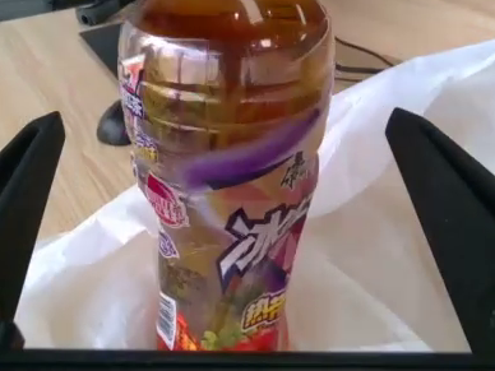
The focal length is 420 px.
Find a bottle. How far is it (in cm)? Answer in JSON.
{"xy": [223, 143], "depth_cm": 10.1}
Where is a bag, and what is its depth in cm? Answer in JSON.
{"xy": [480, 143], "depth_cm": 21.1}
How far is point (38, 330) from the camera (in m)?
0.197
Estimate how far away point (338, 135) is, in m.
0.243
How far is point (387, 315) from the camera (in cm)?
21.0
